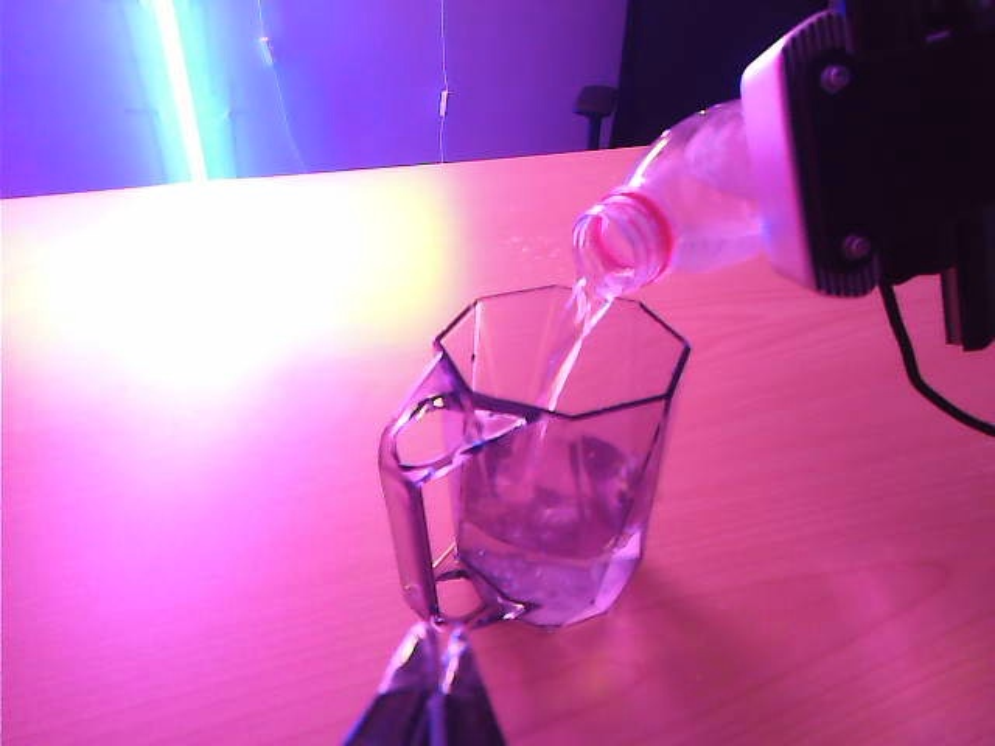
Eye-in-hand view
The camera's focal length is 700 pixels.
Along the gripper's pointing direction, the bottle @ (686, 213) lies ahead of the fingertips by 17 centimeters.
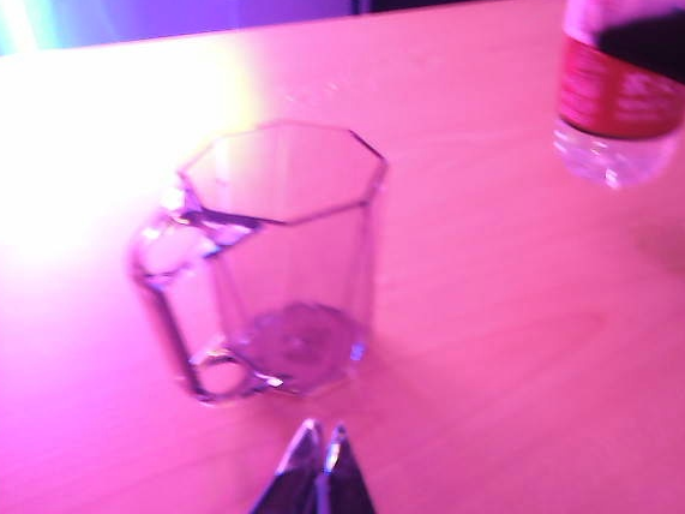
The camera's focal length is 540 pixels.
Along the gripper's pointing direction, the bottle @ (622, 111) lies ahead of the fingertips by 23 centimeters.
